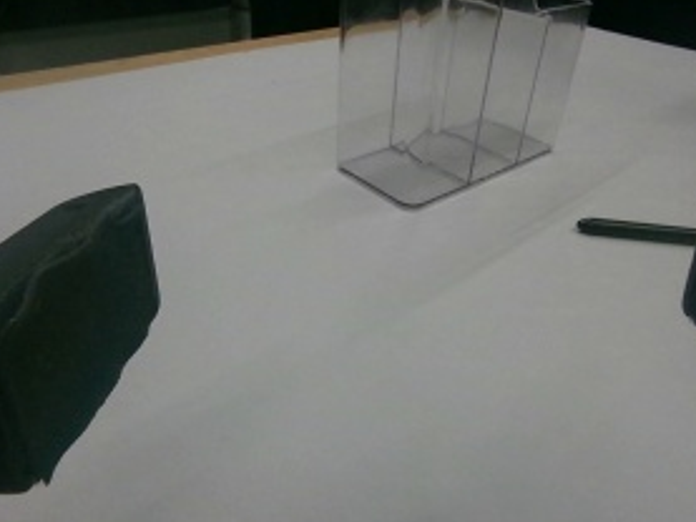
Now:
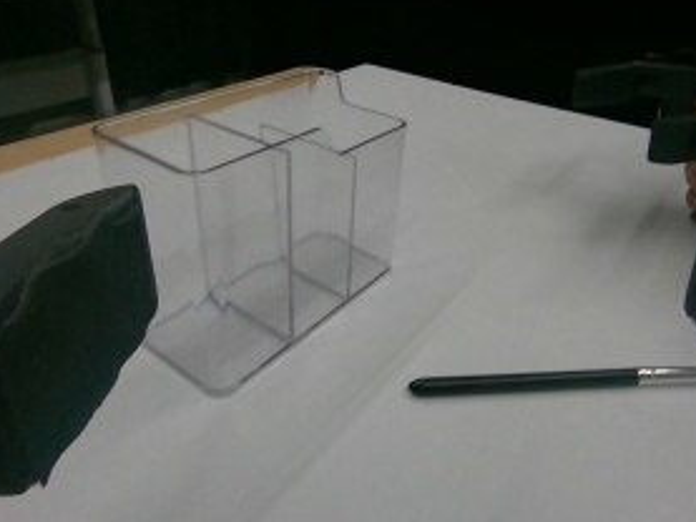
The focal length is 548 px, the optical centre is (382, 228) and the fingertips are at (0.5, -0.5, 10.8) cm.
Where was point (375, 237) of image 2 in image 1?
[543, 126]
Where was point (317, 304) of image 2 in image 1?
[488, 164]
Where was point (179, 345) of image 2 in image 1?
[374, 174]
